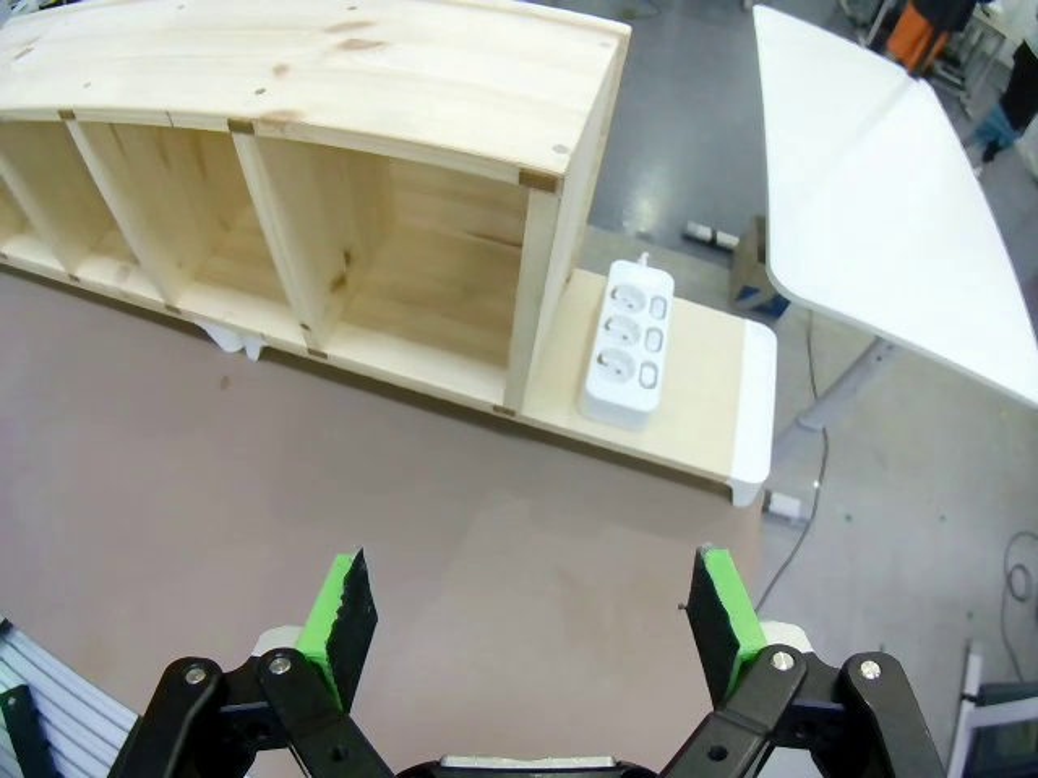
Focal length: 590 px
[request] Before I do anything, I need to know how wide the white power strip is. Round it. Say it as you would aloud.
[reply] Seven centimetres.
